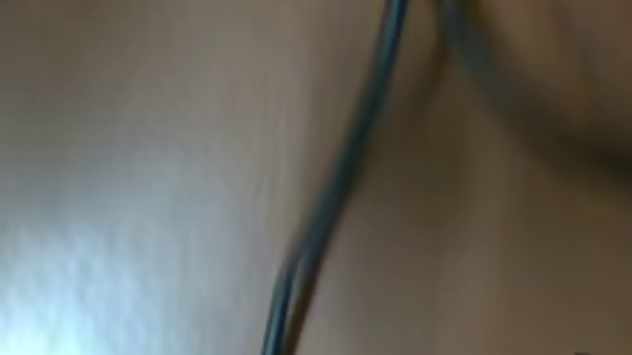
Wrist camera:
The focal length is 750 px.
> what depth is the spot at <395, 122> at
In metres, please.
0.199 metres
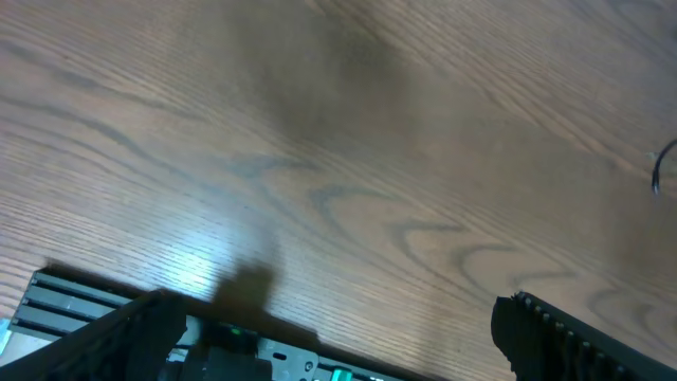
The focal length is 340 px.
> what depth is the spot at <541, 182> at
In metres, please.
0.496 metres
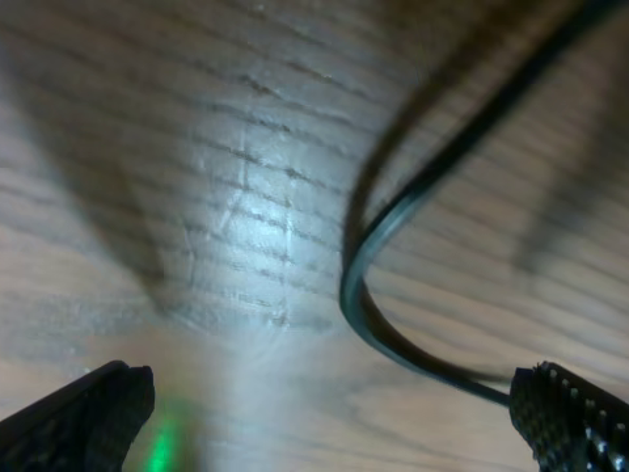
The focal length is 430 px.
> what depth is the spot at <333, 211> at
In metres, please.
0.088 metres
